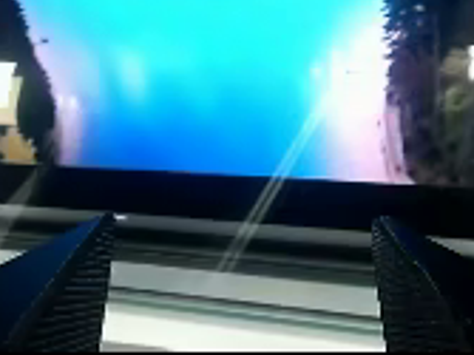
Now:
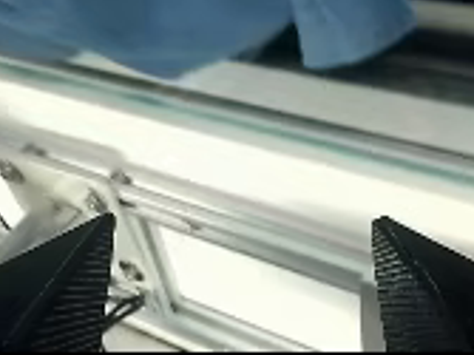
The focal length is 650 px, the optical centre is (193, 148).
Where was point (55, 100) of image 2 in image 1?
[114, 315]
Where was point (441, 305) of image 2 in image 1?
on the gripper
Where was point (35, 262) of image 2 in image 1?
on the gripper
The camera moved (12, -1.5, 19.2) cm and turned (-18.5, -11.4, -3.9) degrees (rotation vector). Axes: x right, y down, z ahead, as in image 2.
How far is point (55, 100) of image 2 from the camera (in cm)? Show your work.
In image 1: (114, 315)
Lens distortion: small
Corrected for the turn = (114, 315) rotated by (18.5, 11.4, 3.9) degrees = (241, 100)
Shift in x = 241 - 55 = 186 px
Pixels from centre = 241 - 193 = 48 px
Depth = (focal length × move right - pixels from centre × move ahead) / shift = (650 × 12 - 48 × 19.2) / 186 = (7800 - 921.6) / 186 = 6878.4 / 186 = 37.0 cm
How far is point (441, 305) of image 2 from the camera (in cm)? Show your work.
In image 1: it moves with the camera, so can't triangulate
Estimated depth ≈ 13.1 cm
